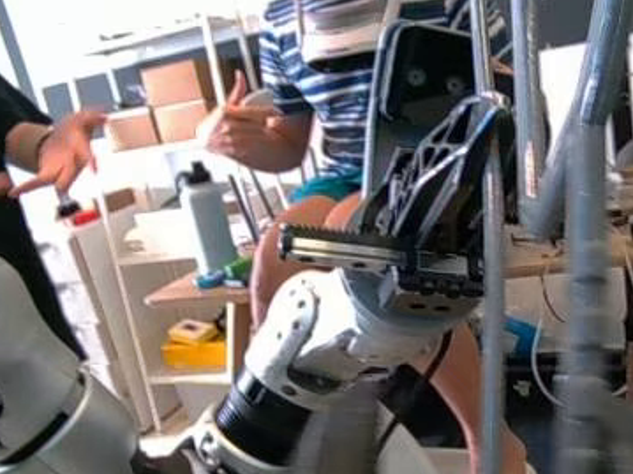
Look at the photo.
- Which is nearer in depth, the spot at (260, 270) or the spot at (41, 443)?
- Looks like the spot at (41, 443).
- Find the distance between the spot at (415, 330) and the camera.
- Somewhere near 302 mm.
- How far does the spot at (242, 399) lie from the point of view of this shot?
- It's 372 mm away.
- How much farther away does the spot at (13, 302) sit than the spot at (452, 307)?
- The spot at (13, 302) is 49 mm farther back.
- depth from camera for the spot at (27, 318)
- 337 mm.
- Please give distance of the spot at (13, 302) from the spot at (242, 399).
- My estimate is 118 mm.
